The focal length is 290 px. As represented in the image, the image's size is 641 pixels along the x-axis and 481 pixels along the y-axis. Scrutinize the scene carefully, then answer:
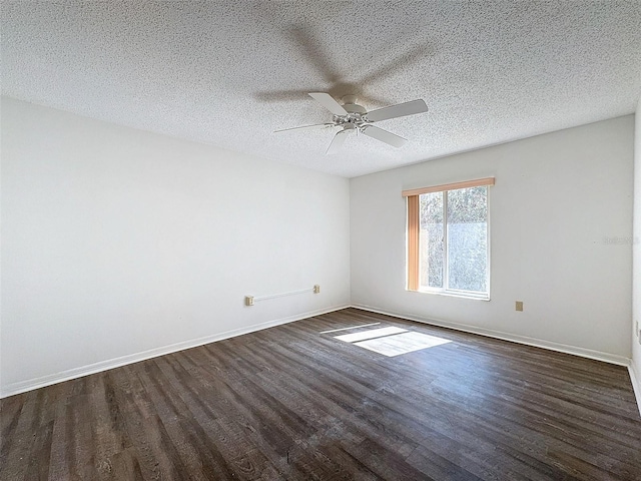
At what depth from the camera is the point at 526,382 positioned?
2.46m

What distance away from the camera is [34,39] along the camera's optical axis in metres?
1.69

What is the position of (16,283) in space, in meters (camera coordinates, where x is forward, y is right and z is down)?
(2.40, -2.53, 0.35)

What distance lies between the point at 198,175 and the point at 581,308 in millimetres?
4479

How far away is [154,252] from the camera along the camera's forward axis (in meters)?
3.15

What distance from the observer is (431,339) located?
3.54 m

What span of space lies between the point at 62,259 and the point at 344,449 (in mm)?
2845

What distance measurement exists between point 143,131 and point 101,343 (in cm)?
220

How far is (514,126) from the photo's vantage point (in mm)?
2994

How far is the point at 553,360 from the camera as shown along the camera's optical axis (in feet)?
9.48

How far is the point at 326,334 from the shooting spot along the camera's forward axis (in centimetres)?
380

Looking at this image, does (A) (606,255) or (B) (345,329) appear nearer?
(A) (606,255)

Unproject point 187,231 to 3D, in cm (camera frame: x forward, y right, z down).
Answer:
(340, -157, -10)

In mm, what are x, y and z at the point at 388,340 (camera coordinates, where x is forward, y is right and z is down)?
(3541, 832, 1226)

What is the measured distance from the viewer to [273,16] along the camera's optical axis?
1516 mm

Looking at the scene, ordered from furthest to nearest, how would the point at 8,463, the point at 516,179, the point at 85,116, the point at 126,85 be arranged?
the point at 516,179 → the point at 85,116 → the point at 126,85 → the point at 8,463

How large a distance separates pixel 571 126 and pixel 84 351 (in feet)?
17.6

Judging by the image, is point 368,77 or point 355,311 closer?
point 368,77

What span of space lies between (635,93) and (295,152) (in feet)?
10.7

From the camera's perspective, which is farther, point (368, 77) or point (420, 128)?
point (420, 128)

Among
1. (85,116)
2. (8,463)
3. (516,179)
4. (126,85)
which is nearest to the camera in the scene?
(8,463)

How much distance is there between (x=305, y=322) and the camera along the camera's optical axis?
14.4 ft

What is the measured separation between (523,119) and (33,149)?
14.7 ft
